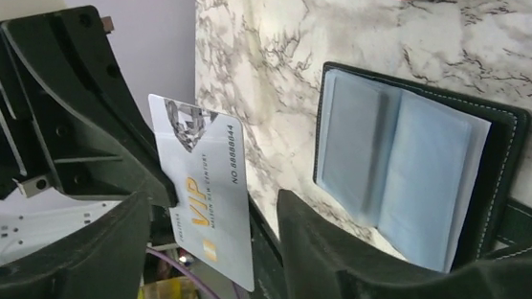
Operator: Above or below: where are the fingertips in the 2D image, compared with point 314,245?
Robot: above
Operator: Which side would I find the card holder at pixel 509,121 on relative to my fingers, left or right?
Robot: right
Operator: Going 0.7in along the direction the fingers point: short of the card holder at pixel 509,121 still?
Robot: yes
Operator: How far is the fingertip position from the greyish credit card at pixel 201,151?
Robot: 0.7in
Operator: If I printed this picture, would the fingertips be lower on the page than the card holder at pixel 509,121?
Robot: yes
